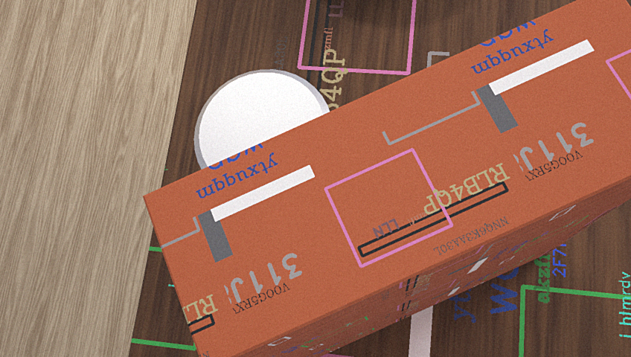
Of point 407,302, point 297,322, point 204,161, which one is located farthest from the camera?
point 204,161

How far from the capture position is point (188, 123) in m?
0.444

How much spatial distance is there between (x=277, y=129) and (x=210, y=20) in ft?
0.620

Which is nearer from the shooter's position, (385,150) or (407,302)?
(385,150)

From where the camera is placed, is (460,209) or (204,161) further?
(204,161)

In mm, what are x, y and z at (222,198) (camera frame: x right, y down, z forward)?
(-30, 6, 198)

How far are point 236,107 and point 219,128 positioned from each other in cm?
1.4

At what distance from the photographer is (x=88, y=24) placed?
4.026 ft

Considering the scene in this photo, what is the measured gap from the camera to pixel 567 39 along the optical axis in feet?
0.654

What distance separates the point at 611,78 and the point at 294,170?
10.5 centimetres

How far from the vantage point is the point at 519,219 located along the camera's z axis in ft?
0.607

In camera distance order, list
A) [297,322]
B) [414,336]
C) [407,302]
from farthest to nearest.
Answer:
[414,336], [407,302], [297,322]

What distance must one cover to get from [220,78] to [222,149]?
150 millimetres

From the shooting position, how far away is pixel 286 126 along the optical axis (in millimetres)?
315

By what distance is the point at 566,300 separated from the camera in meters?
0.379

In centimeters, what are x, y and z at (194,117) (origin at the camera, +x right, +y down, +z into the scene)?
(-8.8, -4.4, 44.4)

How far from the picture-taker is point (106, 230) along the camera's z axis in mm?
1098

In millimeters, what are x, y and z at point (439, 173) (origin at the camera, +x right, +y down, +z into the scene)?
(39, -2, 192)

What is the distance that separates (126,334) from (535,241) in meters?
0.920

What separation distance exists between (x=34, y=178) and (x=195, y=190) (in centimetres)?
106.3

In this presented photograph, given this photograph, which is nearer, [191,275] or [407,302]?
[191,275]

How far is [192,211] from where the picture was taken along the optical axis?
0.650 ft

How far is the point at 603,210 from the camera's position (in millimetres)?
255
